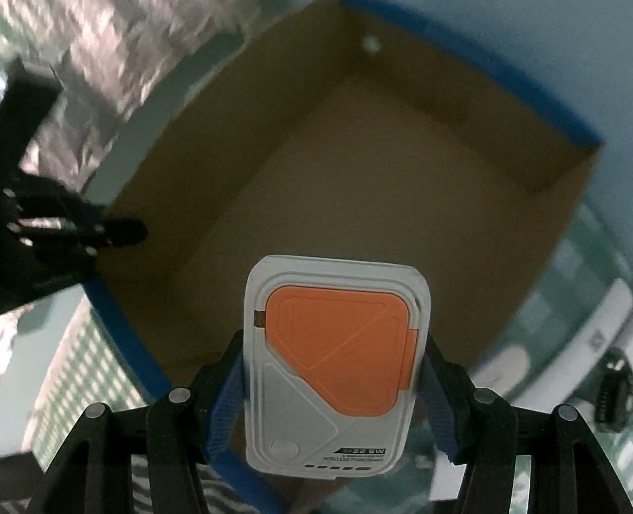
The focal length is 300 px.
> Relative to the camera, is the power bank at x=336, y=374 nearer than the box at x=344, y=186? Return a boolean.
true
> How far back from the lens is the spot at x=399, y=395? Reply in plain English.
Along the camera's viewing axis, the spot at x=399, y=395 is 9.2 centimetres out.
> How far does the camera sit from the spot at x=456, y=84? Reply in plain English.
The spot at x=456, y=84 sits 18.1 centimetres from the camera.
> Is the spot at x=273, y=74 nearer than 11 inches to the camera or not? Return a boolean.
true
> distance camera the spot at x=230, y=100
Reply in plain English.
The z-distance from the camera to the spot at x=230, y=100 is 18.7 centimetres.
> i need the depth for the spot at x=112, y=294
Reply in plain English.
Seen from the camera, the spot at x=112, y=294 lies at a depth of 19.7 centimetres.
